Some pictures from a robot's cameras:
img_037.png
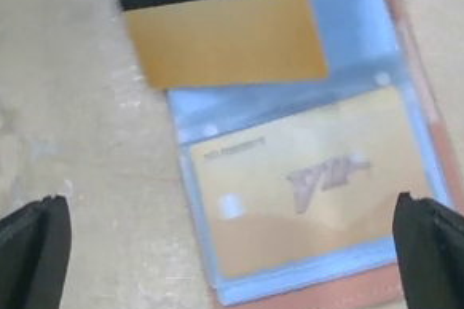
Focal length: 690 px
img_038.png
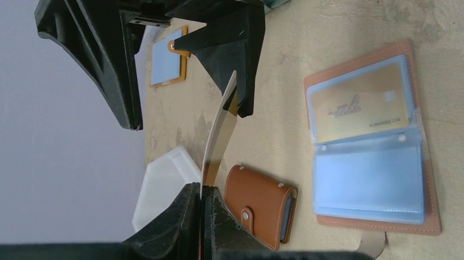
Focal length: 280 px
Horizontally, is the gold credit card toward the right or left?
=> right
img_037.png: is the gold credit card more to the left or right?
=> right
